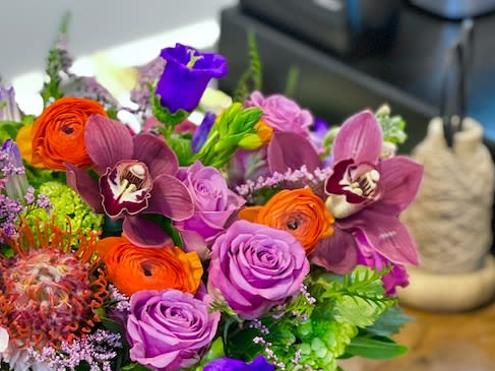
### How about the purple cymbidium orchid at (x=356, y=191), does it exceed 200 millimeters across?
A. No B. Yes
A. No

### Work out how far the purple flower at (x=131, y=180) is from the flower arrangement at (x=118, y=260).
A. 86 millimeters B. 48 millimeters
B. 48 millimeters

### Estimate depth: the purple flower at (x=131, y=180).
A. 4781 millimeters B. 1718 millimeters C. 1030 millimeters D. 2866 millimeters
C. 1030 millimeters

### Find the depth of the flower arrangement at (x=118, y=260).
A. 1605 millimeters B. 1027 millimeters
B. 1027 millimeters

